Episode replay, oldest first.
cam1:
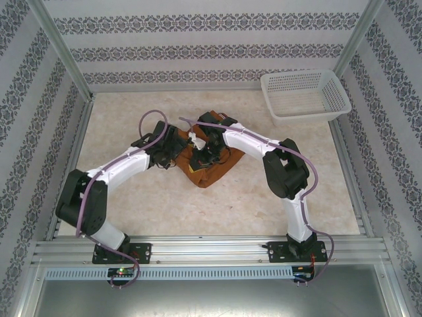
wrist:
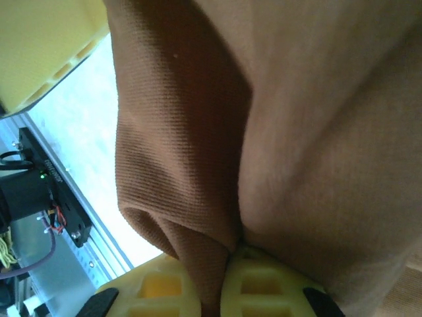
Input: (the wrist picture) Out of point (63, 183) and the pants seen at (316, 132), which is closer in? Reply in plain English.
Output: The pants seen at (316, 132), by the look of it.
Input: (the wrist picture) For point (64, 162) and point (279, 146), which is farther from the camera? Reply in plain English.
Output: Point (64, 162) lies farther out.
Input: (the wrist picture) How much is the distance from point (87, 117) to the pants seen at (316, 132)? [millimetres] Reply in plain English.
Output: It comes to 268 millimeters.
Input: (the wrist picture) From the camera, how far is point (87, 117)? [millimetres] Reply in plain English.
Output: That's 273 millimeters.
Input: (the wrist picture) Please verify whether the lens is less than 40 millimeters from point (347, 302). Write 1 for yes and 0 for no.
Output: 0
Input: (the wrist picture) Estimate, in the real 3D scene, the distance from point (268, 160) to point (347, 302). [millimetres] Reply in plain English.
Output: Straight line: 50 millimeters.
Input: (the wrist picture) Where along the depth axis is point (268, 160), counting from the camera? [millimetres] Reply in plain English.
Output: Close to 64 millimeters.
